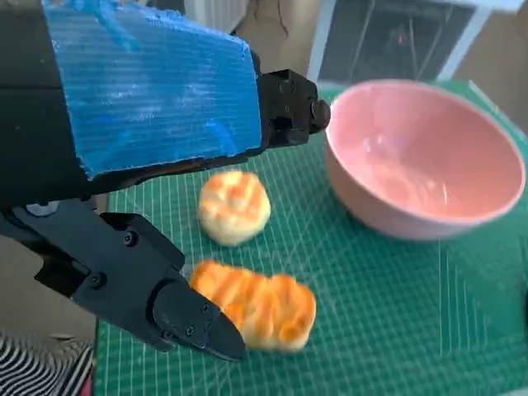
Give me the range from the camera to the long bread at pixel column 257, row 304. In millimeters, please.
It's 263 millimeters away.

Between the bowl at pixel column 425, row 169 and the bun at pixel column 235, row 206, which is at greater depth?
The farther one is the bowl.

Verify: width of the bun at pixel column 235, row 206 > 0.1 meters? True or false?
false

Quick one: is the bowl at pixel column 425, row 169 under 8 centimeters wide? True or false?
false

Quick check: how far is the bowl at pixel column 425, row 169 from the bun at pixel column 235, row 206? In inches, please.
Just about 10 inches.

